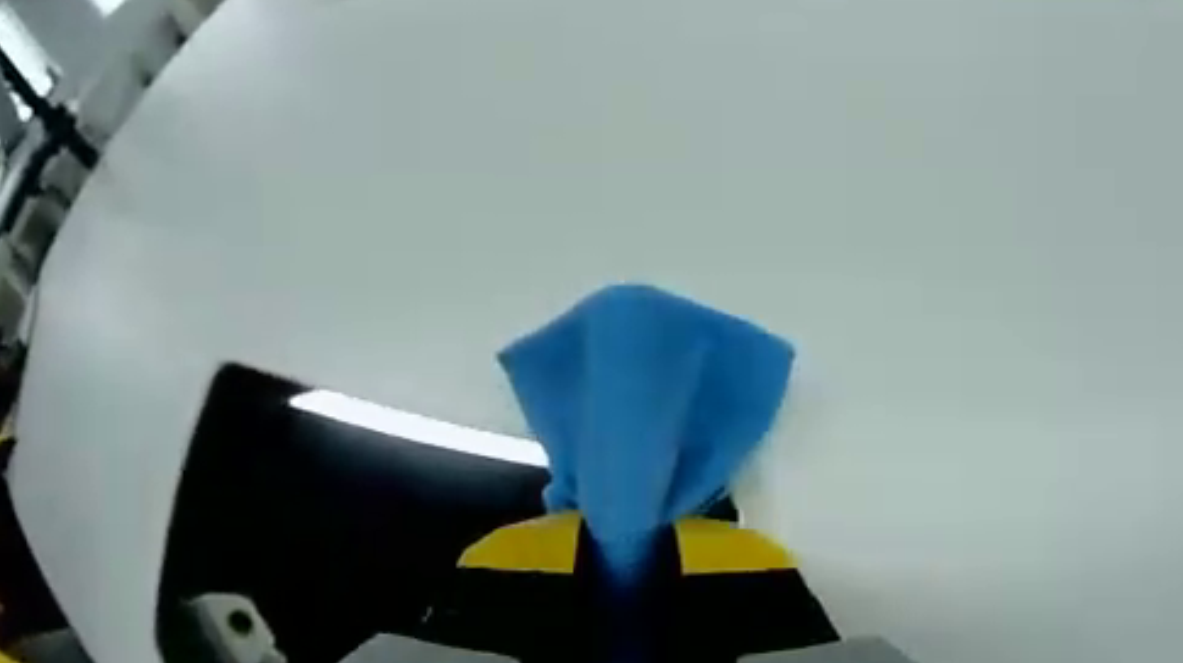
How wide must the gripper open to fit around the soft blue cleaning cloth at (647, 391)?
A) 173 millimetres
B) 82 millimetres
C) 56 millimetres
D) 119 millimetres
C) 56 millimetres
